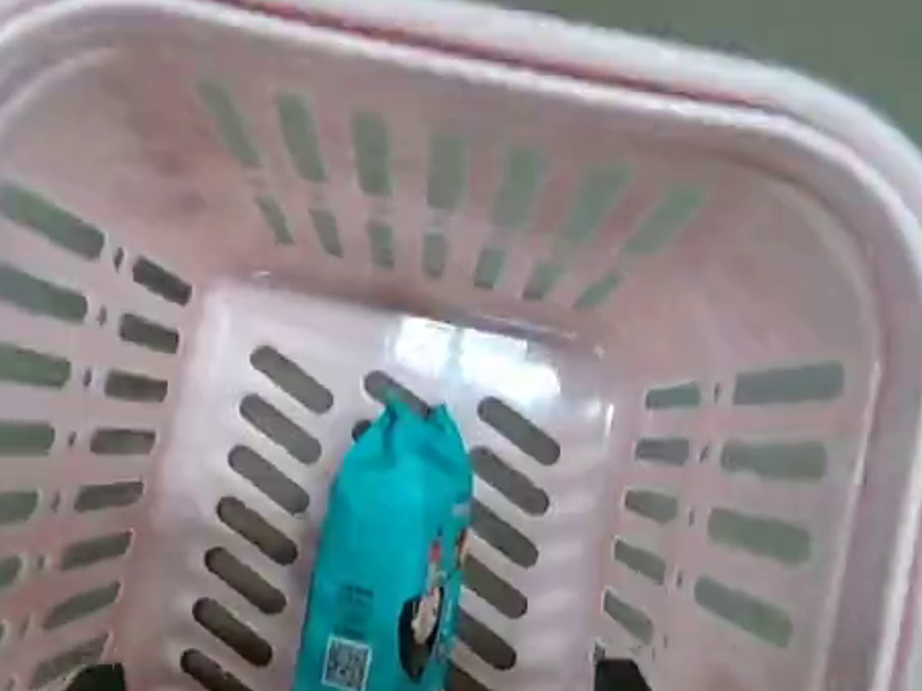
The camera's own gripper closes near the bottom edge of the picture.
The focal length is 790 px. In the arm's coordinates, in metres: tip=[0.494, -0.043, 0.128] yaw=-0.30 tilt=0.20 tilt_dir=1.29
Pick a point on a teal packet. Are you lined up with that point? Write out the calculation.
Teal packet: pixel (389, 569)
Spot straight below the gripper: (384, 601)
Offset right in the picture ≈ 0.001 m
Offset up in the picture ≈ 0.010 m
Picture right, in the arm's axes = (cos(yaw), sin(yaw)) = (cos(-0.30), sin(-0.30)) = (0.955, -0.296)
Picture up, in the arm's axes = (-sin(yaw), cos(yaw)) = (0.296, 0.955)
Move = offset right × picture right + offset up × picture up = 0.001 × (0.955, -0.296) + 0.010 × (0.296, 0.955) = (0.004, 0.009) m
Target = tip + move = (0.494, -0.043) + (0.004, 0.009) = (0.498, -0.034) m
Length of the move = √(0.004² + 0.009²) = 0.010 m
Lined up (within 0.02 m)? 0.010 < 0.02, so yes
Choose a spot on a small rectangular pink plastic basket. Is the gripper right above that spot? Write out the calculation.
Small rectangular pink plastic basket: pixel (174, 201)
Spot straight below the gripper: (384, 601)
Offset right in the picture ≈ -0.056 m
Offset up in the picture ≈ 0.111 m
Picture right, in the arm's axes = (cos(yaw), sin(yaw)) = (cos(-0.30), sin(-0.30)) = (0.955, -0.296)
Picture up, in the arm's axes = (-sin(yaw), cos(yaw)) = (0.296, 0.955)
Move = offset right × picture right + offset up × picture up = -0.056 × (0.955, -0.296) + 0.111 × (0.296, 0.955) = (-0.021, 0.123) m
Target = tip + move = (0.494, -0.043) + (-0.021, 0.123) = (0.473, 0.080) m
Length of the move = √((-0.021)² + 0.123²) = 0.125 m
Lined up (within 0.02 m)? 0.125 ≥ 0.02, so no
